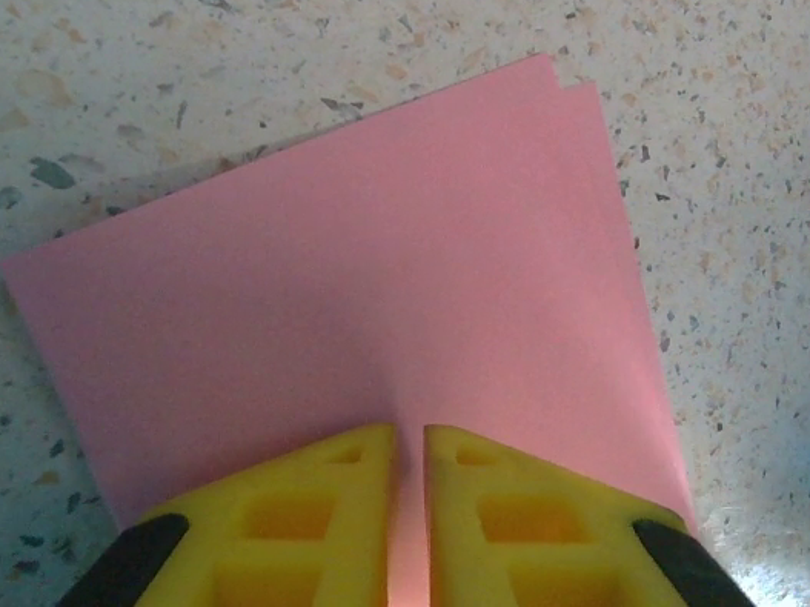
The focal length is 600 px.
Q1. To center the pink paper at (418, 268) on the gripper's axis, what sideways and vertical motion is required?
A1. 0.002m to the right / 0.025m up.

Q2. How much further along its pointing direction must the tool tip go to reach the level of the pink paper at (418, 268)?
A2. ~0.016m.

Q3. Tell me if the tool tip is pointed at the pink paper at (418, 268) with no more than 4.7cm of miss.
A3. Yes.

